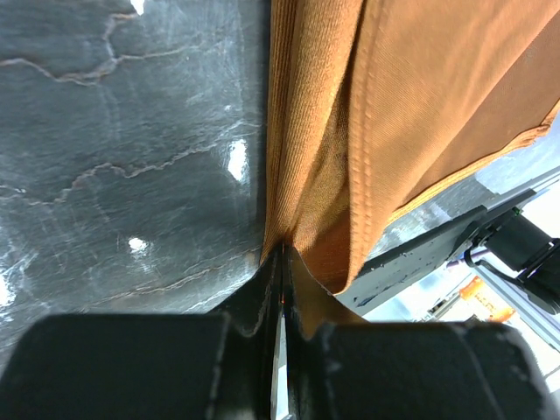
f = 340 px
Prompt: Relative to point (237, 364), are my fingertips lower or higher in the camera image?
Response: Higher.

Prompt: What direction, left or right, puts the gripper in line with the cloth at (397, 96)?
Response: right

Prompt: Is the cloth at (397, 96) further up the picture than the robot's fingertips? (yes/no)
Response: Yes.

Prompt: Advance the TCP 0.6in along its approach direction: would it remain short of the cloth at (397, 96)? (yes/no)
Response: Yes.

